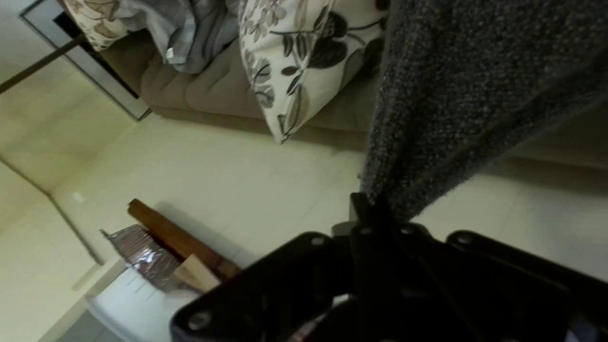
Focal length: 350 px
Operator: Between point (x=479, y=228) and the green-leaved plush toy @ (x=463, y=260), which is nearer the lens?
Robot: not in the image
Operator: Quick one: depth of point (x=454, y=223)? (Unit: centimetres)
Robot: 52.3
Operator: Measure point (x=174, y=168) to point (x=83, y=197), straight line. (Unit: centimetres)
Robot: 40.0
